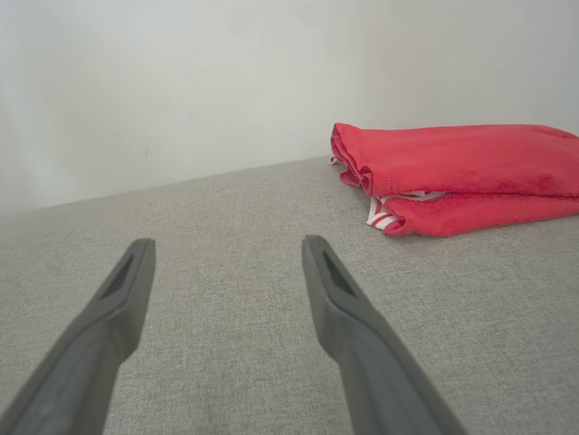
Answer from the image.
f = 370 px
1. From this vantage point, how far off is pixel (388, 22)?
0.518 m
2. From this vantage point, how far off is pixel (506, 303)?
0.208 m
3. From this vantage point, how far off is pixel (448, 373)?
0.175 m
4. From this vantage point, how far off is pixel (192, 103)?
0.525 m
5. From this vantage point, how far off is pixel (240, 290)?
0.230 m
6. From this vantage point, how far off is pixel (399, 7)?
0.513 m
